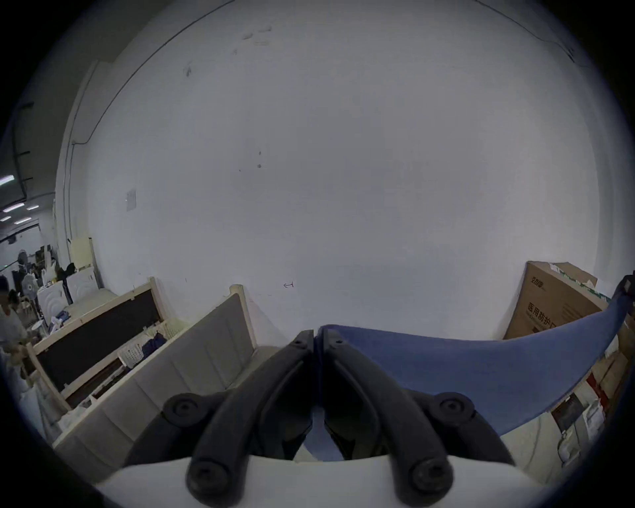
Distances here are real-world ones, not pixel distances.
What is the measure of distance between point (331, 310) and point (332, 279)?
0.156 meters

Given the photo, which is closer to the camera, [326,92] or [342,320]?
[326,92]

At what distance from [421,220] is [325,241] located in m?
0.397

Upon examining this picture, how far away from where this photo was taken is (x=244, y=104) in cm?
65.4

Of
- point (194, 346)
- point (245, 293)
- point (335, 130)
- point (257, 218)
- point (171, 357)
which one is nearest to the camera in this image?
point (171, 357)

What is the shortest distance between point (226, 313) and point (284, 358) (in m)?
0.820

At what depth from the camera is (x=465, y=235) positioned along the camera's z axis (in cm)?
63.2

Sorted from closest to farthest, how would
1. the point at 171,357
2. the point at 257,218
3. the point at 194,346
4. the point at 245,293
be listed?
the point at 171,357 → the point at 194,346 → the point at 257,218 → the point at 245,293

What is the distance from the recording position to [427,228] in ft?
2.182

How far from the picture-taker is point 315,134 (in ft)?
2.139

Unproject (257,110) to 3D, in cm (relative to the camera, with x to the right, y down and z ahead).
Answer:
(-27.0, -64.8, 65.7)

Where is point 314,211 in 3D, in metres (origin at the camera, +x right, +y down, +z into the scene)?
(-0.014, -0.174, 0.739)

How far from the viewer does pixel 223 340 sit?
0.708 m

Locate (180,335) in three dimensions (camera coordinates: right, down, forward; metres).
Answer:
(-0.487, 0.285, 0.509)

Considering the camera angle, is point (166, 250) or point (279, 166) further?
point (166, 250)

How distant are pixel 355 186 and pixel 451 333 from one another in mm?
858

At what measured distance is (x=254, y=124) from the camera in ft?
2.227

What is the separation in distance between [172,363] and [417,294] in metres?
0.988

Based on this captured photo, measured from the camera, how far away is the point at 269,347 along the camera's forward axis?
37.86 inches

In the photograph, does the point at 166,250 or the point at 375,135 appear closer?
the point at 375,135

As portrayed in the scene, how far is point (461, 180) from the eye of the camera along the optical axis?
57.7cm

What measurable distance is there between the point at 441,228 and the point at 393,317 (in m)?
0.446

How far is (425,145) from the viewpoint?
0.576 meters
